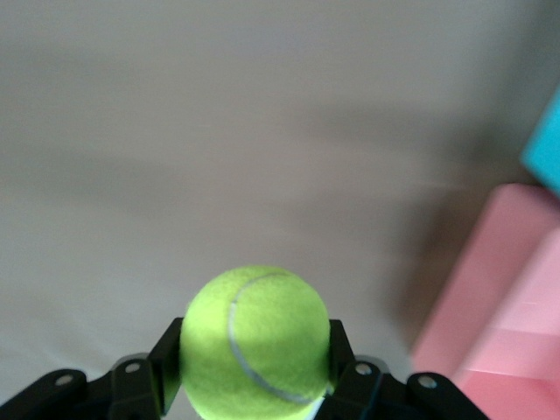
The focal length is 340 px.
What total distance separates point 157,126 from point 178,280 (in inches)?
7.27

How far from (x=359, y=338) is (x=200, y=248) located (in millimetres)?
233

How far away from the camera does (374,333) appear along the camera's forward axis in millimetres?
430

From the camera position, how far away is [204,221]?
36.4cm

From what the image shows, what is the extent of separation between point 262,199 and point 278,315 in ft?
0.741

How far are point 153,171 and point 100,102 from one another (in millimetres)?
77

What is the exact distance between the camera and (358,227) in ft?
1.178

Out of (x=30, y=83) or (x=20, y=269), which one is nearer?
(x=30, y=83)

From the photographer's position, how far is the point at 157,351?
0.417ft

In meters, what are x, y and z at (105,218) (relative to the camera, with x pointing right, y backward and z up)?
(-0.195, -0.371, -0.008)

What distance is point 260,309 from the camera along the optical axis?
0.129 m

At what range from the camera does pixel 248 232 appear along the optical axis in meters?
0.367

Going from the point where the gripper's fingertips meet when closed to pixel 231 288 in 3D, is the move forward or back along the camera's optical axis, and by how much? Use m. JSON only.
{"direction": "back", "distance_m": 0.027}

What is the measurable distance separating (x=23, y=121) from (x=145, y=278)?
8.13 inches

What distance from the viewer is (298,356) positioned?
12.3 centimetres

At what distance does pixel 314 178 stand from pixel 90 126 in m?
0.221

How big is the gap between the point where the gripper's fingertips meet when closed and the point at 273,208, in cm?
19.9

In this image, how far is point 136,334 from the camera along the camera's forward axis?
454mm

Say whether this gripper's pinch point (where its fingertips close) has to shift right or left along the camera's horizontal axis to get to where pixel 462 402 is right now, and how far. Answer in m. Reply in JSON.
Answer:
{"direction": "right", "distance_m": 0.062}

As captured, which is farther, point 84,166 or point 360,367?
point 84,166

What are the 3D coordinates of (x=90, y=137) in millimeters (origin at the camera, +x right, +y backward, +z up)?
(-187, -328, 72)

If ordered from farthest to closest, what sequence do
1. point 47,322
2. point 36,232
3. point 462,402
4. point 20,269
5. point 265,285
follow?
point 47,322
point 20,269
point 36,232
point 265,285
point 462,402

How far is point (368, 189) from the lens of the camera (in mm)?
337

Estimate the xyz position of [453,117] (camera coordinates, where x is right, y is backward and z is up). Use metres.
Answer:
(0.153, -0.299, 0.083)

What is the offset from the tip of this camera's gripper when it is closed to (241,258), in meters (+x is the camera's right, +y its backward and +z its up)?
(-0.036, -0.219, 0.006)

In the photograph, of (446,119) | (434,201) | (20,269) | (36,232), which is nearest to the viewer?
(446,119)

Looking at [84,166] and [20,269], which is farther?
[20,269]
